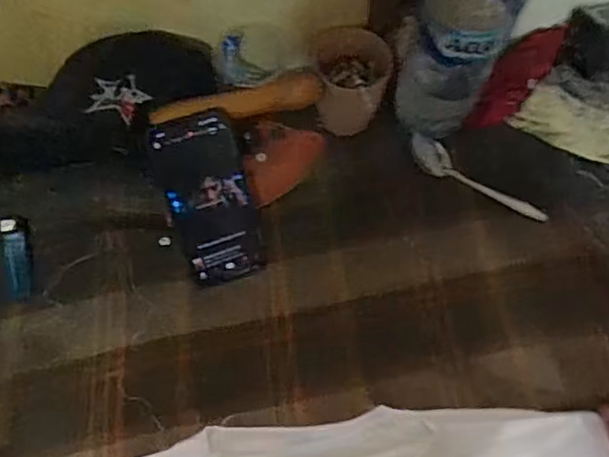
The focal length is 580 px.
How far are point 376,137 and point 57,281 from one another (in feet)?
1.199

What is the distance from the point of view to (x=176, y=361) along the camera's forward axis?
0.556 metres

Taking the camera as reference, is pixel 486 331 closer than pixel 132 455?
No

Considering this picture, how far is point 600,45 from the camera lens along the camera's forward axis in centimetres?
64.9

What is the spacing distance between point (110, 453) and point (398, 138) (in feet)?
1.398

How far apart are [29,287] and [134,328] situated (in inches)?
4.43

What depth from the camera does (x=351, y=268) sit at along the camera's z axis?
61.4 cm

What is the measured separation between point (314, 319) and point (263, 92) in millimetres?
231

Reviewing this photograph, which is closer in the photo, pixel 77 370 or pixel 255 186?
pixel 77 370

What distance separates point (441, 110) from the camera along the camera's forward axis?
0.638m

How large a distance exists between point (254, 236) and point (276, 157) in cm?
9.2

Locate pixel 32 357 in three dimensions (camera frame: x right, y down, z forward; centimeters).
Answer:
(-25.5, 12.1, 55.2)

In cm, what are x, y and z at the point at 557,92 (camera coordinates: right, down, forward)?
(28.4, -15.2, 65.1)

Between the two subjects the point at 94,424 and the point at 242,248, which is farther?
the point at 242,248

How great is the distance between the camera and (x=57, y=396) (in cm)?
53.8

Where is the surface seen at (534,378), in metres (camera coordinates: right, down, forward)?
(0.223, 0.145, 0.561)

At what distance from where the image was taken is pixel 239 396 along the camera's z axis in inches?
21.59

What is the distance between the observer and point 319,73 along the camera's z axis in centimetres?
59.0

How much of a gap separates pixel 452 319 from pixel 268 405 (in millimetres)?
204

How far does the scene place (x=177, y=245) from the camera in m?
0.599

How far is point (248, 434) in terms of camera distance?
1.710 ft
